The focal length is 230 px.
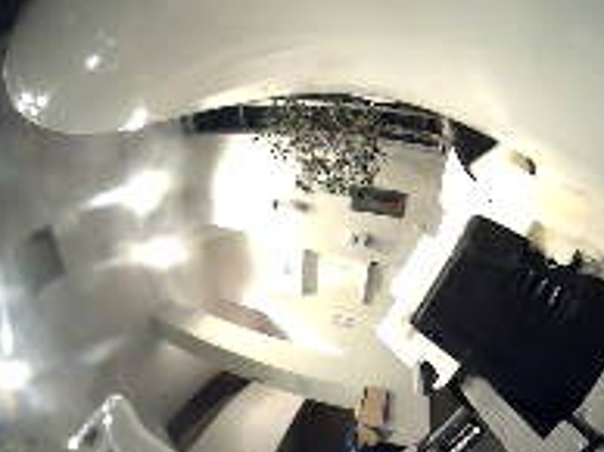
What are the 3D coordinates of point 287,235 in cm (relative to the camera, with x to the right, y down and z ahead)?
(-20.4, 13.0, 342.6)

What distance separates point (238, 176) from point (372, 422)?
346.3 centimetres

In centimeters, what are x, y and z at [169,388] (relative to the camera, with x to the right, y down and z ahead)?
(-244.6, 265.2, 336.8)

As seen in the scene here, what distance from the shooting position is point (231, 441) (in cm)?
283.6

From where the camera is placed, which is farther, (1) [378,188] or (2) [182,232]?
(2) [182,232]

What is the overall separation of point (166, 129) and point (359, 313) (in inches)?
161.25

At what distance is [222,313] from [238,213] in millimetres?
2084

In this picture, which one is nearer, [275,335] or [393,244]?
[393,244]

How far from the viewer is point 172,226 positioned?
13.231 ft

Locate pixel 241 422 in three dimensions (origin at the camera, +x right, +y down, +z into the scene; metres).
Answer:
(-1.201, 3.159, 3.200)

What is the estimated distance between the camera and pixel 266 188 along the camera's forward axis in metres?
3.35

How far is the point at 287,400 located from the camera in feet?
12.08

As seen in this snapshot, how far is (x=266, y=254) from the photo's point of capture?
3750mm

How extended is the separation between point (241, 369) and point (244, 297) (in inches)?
50.92

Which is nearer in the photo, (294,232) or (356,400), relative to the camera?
(356,400)

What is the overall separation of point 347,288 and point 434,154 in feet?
7.40

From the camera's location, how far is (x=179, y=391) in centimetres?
350.1

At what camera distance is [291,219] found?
335.2cm

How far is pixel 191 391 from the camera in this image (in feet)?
12.26

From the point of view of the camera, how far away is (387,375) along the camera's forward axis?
7.918 ft

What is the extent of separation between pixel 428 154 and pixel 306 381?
10.698 ft
